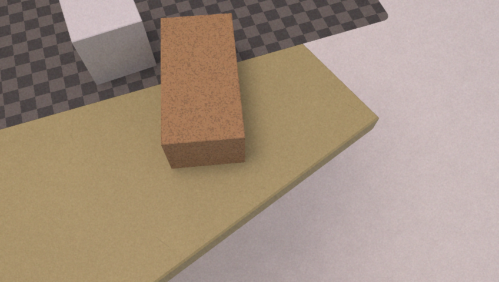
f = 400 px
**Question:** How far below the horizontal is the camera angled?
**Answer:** 64°

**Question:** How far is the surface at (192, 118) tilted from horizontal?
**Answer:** 0°

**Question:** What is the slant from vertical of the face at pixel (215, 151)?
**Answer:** 0°

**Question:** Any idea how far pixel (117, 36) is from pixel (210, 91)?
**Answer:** 0.11 m

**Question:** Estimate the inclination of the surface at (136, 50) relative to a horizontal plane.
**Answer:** 90°

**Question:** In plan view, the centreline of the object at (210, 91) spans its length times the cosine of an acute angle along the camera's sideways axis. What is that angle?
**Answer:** 84°

